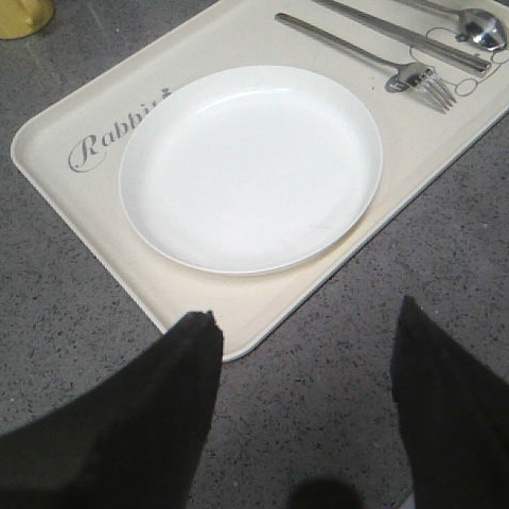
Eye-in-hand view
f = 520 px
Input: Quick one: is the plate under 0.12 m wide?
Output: no
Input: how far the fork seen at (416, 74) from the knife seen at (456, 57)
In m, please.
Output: 0.037
